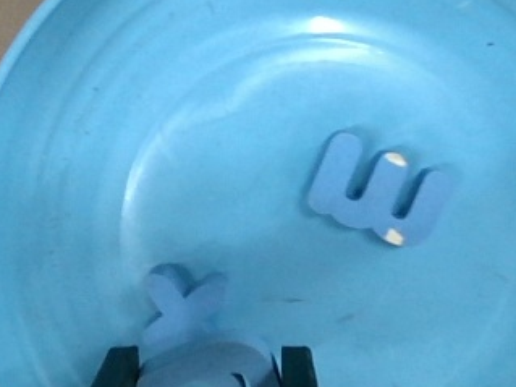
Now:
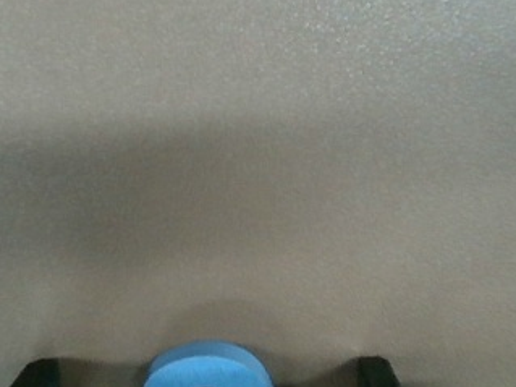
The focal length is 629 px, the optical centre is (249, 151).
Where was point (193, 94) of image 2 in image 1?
out of view
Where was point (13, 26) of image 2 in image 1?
out of view
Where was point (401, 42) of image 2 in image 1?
out of view
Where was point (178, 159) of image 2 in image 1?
out of view
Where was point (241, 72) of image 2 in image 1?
out of view
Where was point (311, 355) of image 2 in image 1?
out of view
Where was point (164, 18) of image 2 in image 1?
out of view
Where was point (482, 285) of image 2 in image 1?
out of view
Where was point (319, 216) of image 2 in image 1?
out of view
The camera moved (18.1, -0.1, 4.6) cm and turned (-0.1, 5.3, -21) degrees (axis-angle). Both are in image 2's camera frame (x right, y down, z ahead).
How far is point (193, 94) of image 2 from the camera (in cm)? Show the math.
Match in image 1: out of view, so can't triangulate
Depth ~ 13.9 cm
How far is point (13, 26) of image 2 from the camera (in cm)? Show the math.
Match in image 1: out of view, so can't triangulate
Depth ~ 13.7 cm
